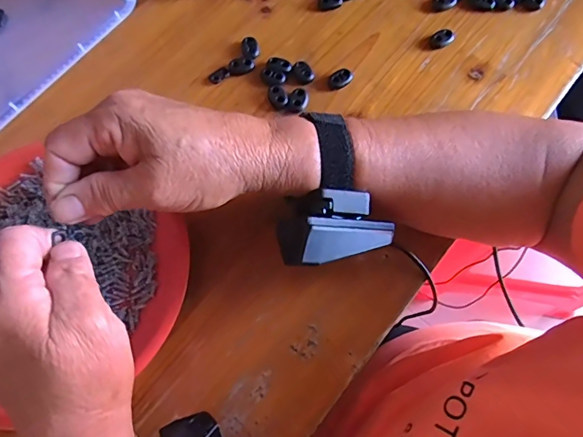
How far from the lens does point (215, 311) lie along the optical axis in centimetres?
31.9

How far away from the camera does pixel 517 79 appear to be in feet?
1.238

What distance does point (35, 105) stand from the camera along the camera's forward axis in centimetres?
37.3

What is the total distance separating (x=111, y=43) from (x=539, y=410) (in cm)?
41.9

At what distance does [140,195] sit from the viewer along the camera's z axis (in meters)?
0.231

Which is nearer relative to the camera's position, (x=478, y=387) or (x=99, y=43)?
(x=478, y=387)

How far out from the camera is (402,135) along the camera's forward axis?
0.884 ft

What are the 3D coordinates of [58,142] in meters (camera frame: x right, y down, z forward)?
(-0.121, -0.039, 0.229)

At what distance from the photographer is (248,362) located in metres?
0.305

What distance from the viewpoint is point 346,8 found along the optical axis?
0.402 metres

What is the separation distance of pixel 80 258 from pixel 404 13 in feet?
1.124

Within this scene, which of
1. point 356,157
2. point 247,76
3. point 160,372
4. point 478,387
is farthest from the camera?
point 247,76

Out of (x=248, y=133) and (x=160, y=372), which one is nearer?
(x=248, y=133)

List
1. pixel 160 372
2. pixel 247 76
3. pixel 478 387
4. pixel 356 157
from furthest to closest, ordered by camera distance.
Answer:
pixel 247 76
pixel 160 372
pixel 356 157
pixel 478 387

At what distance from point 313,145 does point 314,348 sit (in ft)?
0.475

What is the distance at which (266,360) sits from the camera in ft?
1.003

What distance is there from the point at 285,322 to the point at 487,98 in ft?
0.830

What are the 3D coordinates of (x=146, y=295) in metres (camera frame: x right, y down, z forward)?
(-0.103, 0.055, 0.313)

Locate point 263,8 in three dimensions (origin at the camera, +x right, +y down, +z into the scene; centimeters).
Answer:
(-2.6, -19.4, 40.5)

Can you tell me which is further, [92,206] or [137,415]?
[137,415]

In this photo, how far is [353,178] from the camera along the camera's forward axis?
26.4cm

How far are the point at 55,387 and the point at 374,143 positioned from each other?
0.688 feet

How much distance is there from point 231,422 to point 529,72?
1.215 feet
